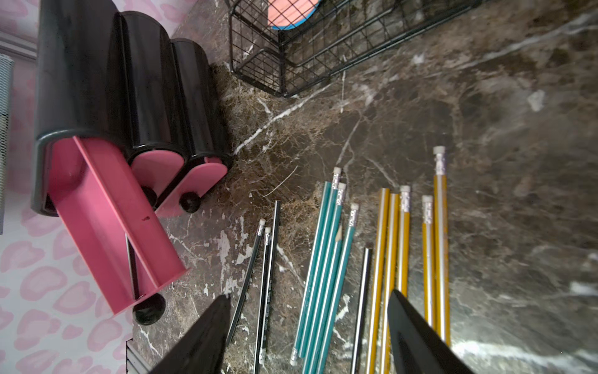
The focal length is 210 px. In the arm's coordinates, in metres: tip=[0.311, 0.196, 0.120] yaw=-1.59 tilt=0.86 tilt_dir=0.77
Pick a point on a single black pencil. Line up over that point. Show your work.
Single black pencil: pixel (362, 292)
Spot straight below the gripper: (381, 265)
Offset right in the image: about -0.019 m
Offset up in the image: about -0.024 m
Image right, in the arm's axes = (cos(yaw), sin(yaw)) = (cos(-1.59), sin(-1.59)) = (-0.019, -1.000)
Image up, in the arm's axes = (-sin(yaw), cos(yaw)) = (1.000, -0.019)
Move = offset right * image right + offset up * image up = -0.019 * (-0.019, -1.000) + (-0.024) * (1.000, -0.019) = (-0.024, 0.019) m
Goal = tip + move = (0.311, 0.196) + (-0.024, 0.019) = (0.287, 0.215) m
Length of the move = sqrt((-0.024)^2 + 0.019^2) = 0.031 m
Already lined up (within 0.02 m)? 0.031 >= 0.02, so no
